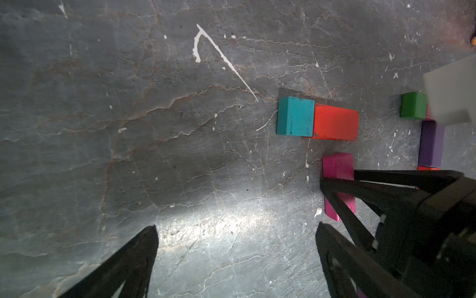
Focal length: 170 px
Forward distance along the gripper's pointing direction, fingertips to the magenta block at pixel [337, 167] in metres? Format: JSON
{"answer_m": 0.074}

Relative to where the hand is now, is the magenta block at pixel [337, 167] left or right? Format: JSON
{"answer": "right"}

